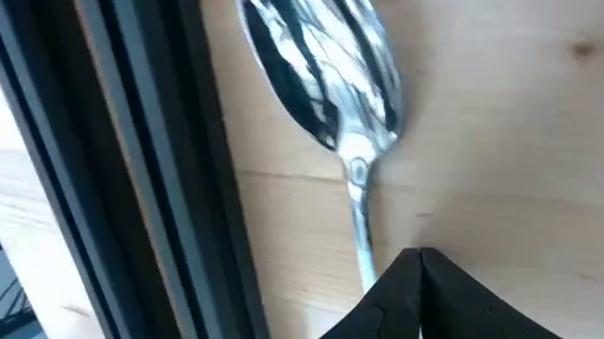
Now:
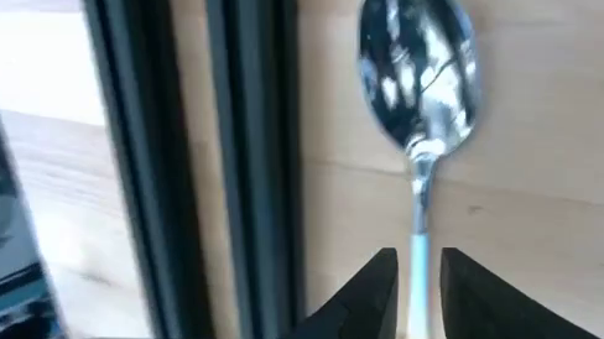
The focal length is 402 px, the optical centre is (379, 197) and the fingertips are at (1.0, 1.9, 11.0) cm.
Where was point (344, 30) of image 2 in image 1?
[236, 19]
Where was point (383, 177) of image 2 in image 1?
[319, 186]
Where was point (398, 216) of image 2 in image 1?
[342, 230]
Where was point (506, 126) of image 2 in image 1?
[445, 111]
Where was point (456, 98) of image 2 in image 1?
[365, 80]
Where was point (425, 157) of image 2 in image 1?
[357, 157]
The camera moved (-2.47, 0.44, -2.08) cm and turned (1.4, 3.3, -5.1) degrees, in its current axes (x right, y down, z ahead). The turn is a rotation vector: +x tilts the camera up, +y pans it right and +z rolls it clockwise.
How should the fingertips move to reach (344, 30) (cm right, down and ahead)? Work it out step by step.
Match in image 1: (236, 19)
Lens distortion: small
With the camera's turn undone = (236, 19) rotated by (-1.4, -3.3, 5.1) degrees = (227, 14)
Disparity in x = 227 - 344 = -117 px
Pixels from centre = 227 - 379 = -152 px
Depth = (focal length * move right - pixels from centre * move ahead) / disparity = (402 * (-2.47) - (-152) * (-2.08)) / (-117) = (-992.94 - 316.16) / (-117) = -1309.1 / (-117) = 11.2 cm
Right of the camera = (x - centre x) * depth / focal length = (344 - 379) * 11.2 / 402 = -1.0 cm
Down from the camera = (y - centre y) * depth / focal length = (30 - 197) * 11.2 / 402 = -4.7 cm
From the fingertips = (right, down, depth) - fingertips = (-1.0, -4.7, 11.2) - (1.0, 1.9, 11.0) = (-2.0, -6.6, 0.2) cm
Is that point where the fingertips would close? no
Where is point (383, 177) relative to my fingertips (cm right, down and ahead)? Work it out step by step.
Match in image 1: (319, 186)
Lens distortion: small
With the camera's turn undone = (319, 186) rotated by (-1.4, -3.3, 5.1) degrees = (296, 189)
Disparity in x = 296 - 383 = -87 px
Pixels from centre = 296 - 379 = -83 px
Depth = (focal length * move right - pixels from centre * move ahead) / disparity = (402 * (-2.47) - (-83) * (-2.08)) / (-87) = (-992.94 - 172.64) / (-87) = -1165.58 / (-87) = 13.4 cm
Right of the camera = (x - centre x) * depth / focal length = (383 - 379) * 13.4 / 402 = 0.1 cm
Down from the camera = (y - centre y) * depth / focal length = (177 - 197) * 13.4 / 402 = -0.7 cm
From the fingertips = (right, down, depth) - fingertips = (0.1, -0.7, 13.4) - (1.0, 1.9, 11.0) = (-0.9, -2.6, 2.4) cm
Is that point where the fingertips would close? no
